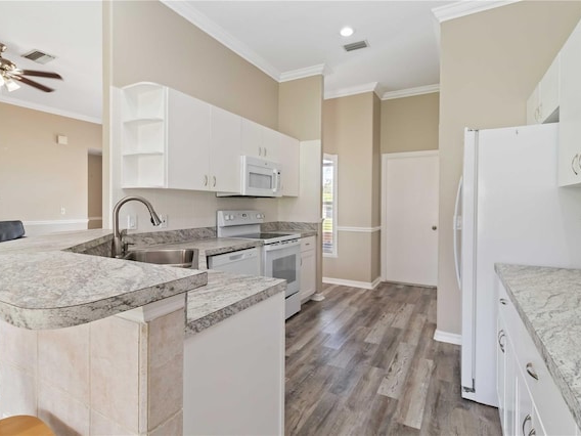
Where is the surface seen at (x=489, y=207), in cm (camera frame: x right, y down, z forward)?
(122, -7, 195)

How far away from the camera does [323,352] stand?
2.72 metres

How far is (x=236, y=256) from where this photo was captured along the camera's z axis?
2.70 m

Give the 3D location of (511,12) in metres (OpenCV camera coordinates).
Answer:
(1.88, -1.74, 2.71)

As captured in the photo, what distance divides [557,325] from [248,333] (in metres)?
0.99

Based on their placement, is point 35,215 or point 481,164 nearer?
point 481,164

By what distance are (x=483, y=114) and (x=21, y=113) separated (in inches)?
269

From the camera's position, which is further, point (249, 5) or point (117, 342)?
point (249, 5)

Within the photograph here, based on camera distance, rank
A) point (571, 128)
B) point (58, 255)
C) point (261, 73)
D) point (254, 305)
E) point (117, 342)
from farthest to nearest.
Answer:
1. point (261, 73)
2. point (571, 128)
3. point (254, 305)
4. point (58, 255)
5. point (117, 342)

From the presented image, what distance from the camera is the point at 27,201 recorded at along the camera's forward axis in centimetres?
545

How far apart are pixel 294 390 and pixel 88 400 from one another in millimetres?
1748

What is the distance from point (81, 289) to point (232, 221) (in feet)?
9.50

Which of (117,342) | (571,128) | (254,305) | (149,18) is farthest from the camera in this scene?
(149,18)

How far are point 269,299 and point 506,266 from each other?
153 centimetres

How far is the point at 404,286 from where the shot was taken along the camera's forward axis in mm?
4944

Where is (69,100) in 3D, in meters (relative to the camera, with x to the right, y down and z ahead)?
(-3.74, -1.98, 5.37)

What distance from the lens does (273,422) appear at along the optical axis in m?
1.18

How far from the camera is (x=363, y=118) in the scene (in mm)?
4816

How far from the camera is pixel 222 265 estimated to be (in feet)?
8.32

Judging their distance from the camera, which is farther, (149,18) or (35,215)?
(35,215)

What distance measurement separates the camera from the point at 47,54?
12.3 ft

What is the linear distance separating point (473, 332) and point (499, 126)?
5.91 feet

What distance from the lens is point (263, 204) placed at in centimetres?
402
